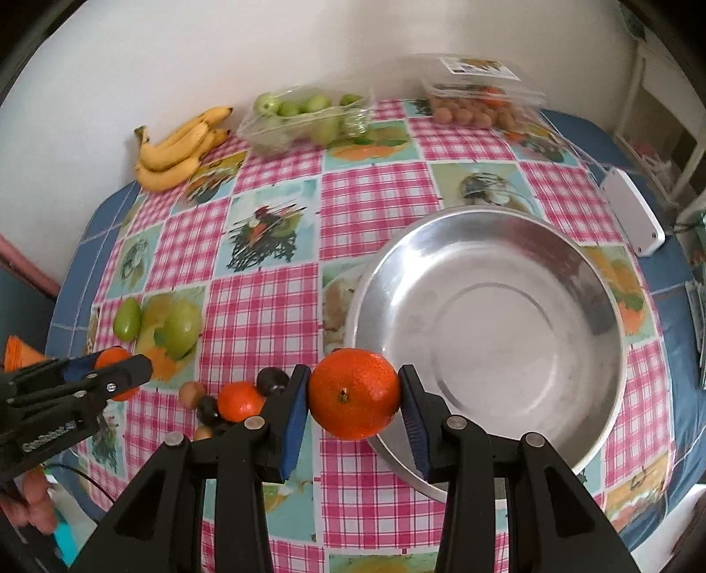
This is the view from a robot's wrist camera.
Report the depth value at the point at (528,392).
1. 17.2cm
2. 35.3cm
1.
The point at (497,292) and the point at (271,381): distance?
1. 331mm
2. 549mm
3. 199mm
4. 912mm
3.
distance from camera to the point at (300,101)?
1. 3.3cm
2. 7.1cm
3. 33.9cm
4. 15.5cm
3.
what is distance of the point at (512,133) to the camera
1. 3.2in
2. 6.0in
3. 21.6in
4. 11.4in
4.
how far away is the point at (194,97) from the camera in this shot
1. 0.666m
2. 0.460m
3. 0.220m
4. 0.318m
4.
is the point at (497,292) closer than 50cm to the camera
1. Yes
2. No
1.
